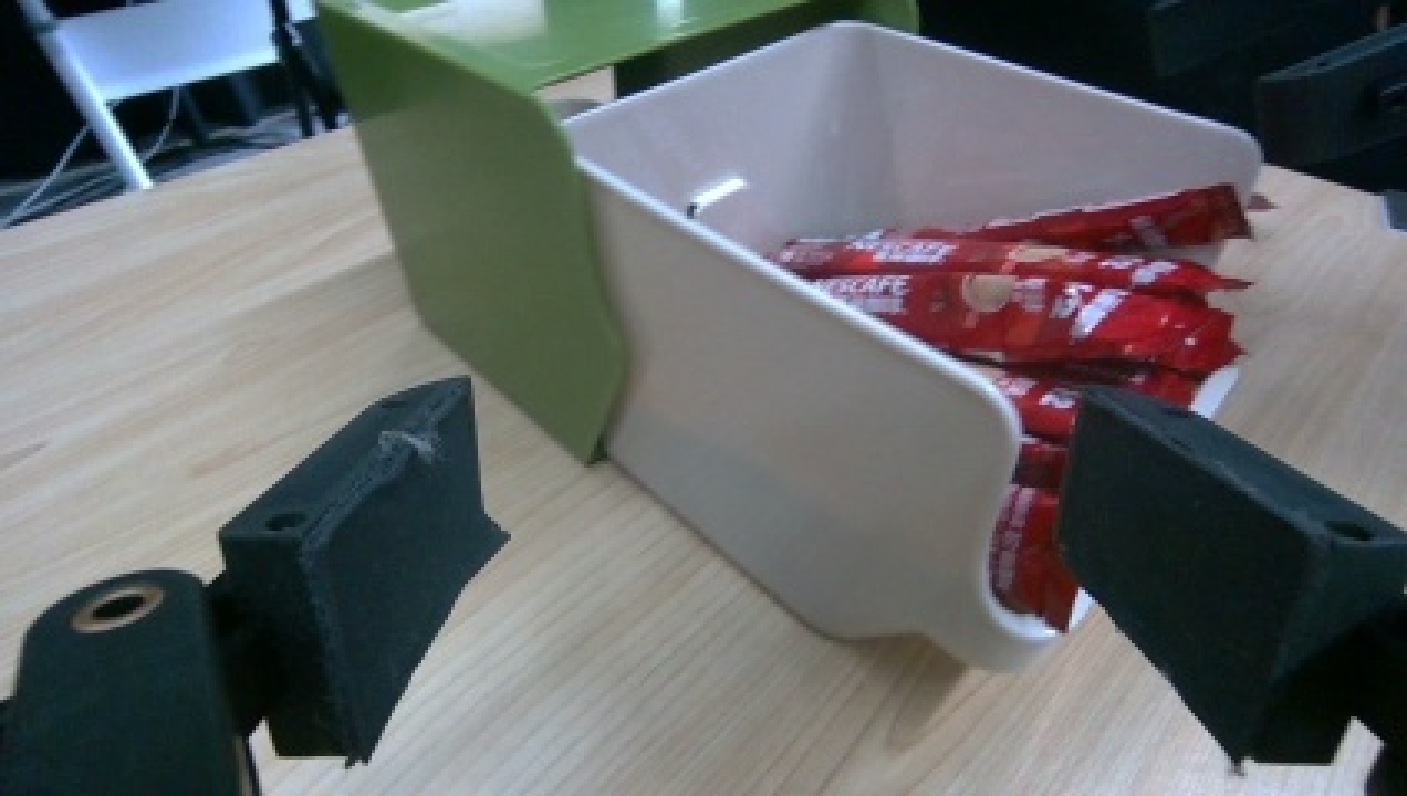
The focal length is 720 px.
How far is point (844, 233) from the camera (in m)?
0.28
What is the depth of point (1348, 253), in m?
0.33
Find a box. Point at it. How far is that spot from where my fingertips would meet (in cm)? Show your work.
Where the fingertips would meet: pixel (765, 446), depth ~ 11.4 cm
Box: pixel (804, 429), depth ~ 15.7 cm
Ahead = object depth - fingertip depth = 15.7 - 11.4 = 4.3 cm
Right of the fingertips ~ 1.2 cm
Down from the fingertips ~ -0.1 cm
Distance = sqrt(ahead**2 + right**2 + down**2) = sqrt(4.3**2 + 1.2**2 + (-0.1)**2) = 4.5 cm
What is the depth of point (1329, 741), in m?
0.07
